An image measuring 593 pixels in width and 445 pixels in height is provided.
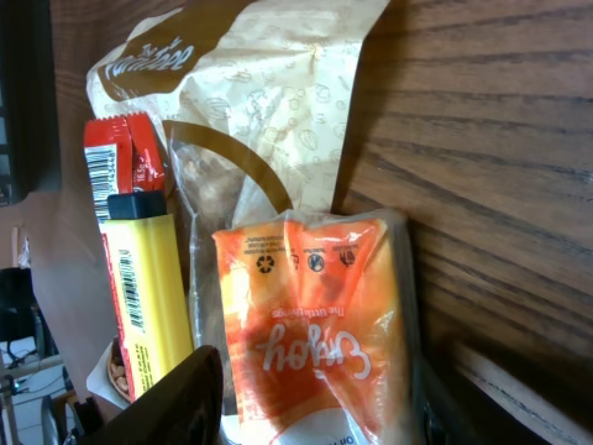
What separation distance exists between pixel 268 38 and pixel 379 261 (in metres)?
0.065

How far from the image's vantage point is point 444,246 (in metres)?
0.104

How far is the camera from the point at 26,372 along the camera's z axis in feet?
7.503

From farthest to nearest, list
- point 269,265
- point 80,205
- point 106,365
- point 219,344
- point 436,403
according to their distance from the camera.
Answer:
point 80,205
point 106,365
point 219,344
point 269,265
point 436,403

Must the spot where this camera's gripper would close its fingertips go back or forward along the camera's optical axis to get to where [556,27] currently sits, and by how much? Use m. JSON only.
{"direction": "back", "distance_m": 0.017}

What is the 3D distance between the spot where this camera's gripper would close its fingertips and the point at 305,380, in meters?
0.010

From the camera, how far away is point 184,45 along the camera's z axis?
0.418ft

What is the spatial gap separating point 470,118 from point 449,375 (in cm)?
5.9

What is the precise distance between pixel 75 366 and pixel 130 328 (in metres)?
0.496

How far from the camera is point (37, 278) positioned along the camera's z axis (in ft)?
2.363

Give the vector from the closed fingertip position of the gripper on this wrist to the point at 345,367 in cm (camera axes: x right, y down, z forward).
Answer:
(0.6, 0.1, 0.3)

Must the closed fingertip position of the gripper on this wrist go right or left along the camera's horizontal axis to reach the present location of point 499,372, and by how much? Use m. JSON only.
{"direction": "right", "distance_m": 0.045}

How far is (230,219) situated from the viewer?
13.0 centimetres

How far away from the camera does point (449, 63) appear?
0.097 m

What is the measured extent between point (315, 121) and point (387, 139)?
0.021m

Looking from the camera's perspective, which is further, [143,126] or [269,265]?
[143,126]

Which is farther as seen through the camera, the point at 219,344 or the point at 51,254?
the point at 51,254

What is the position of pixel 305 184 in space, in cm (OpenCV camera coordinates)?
(0.3, -1.2, 12.5)

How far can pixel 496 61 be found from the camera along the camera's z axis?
8.8 cm

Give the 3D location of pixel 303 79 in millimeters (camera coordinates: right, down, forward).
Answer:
(2, -37, 103)

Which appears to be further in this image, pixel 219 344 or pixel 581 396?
pixel 219 344

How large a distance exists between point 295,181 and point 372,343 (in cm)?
5.5

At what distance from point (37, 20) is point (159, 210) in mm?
394

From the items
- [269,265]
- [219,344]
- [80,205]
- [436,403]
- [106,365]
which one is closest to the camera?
[436,403]

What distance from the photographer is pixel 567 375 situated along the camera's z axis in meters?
0.084

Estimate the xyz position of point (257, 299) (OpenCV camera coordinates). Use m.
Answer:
(-0.010, 0.020, 0.106)

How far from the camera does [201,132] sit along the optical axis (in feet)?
0.380
